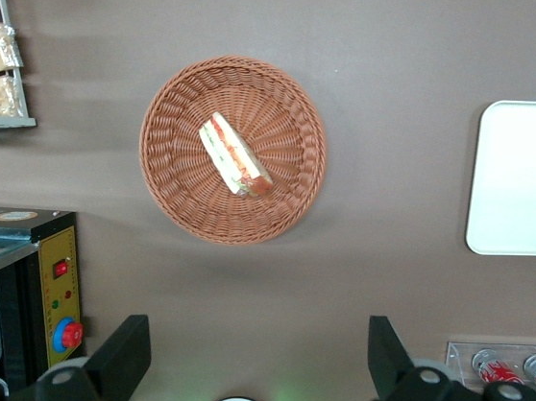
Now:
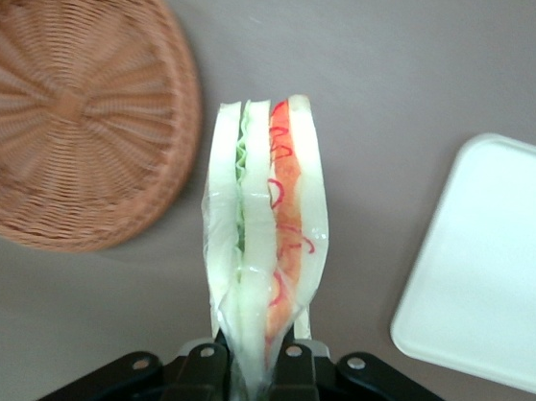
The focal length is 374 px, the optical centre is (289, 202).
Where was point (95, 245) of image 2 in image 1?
[275, 233]
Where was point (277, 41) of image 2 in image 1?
[351, 79]
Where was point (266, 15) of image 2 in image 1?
[341, 66]
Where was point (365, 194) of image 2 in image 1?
[428, 158]
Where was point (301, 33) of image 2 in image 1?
[365, 70]
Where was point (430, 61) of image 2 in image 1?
[449, 66]
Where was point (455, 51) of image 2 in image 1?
[462, 56]
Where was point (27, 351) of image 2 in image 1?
[228, 323]
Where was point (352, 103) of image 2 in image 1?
[406, 104]
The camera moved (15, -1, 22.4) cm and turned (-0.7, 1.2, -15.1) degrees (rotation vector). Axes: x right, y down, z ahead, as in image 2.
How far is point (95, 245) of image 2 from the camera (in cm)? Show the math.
Match in image 1: (275, 233)
Lens distortion: small
With the camera's turn undone = (275, 233) rotated by (0.7, -1.2, 15.1) degrees = (260, 223)
Disparity in x = 260 - 95 = 165 px
Pixels from centre = 260 - 289 = -29 px
Depth = (focal length * move right - pixels from centre * move ahead) / disparity = (374 * 15 - (-29) * 22.4) / 165 = (5610 - (-649.6)) / 165 = 6259.6 / 165 = 37.9 cm
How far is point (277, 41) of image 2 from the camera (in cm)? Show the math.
Match in image 1: (351, 79)
Lens distortion: small
With the camera's turn undone = (351, 79) rotated by (0.7, -1.2, 15.1) degrees = (374, 94)
Disparity in x = 374 - 277 = 97 px
Pixels from centre = 374 - 289 = 85 px
Depth = (focal length * move right - pixels from centre * move ahead) / disparity = (374 * 15 - 85 * 22.4) / 97 = (5610 - 1904) / 97 = 3706 / 97 = 38.2 cm
